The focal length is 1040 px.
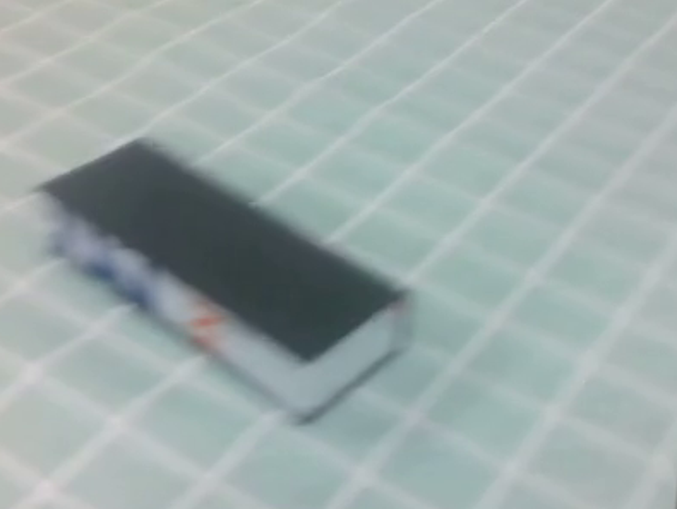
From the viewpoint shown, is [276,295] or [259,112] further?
[259,112]

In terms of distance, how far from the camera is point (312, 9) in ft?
2.252

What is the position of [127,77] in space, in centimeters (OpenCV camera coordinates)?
(-12.0, -10.0, 60.7)

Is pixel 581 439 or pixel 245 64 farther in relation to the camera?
pixel 245 64

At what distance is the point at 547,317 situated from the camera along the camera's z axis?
468mm

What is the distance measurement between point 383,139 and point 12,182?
19.2cm

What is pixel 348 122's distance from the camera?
1.906 feet

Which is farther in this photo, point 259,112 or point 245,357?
point 259,112

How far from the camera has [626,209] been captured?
534mm

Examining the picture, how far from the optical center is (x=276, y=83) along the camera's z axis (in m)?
0.610

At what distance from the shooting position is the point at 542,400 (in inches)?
16.87

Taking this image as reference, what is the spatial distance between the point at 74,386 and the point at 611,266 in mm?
253

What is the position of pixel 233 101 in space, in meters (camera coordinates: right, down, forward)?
(-0.058, -0.085, 0.592)

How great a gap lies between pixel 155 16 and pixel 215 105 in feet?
0.367

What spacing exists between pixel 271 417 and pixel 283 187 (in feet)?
0.502

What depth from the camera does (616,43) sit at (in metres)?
0.676

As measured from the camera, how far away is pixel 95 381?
1.390 feet

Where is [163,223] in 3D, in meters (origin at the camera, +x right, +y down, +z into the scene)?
(-0.075, -0.013, 0.452)

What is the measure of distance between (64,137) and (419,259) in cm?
20.2

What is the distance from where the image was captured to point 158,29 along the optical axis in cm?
65.3

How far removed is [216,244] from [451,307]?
0.110 m
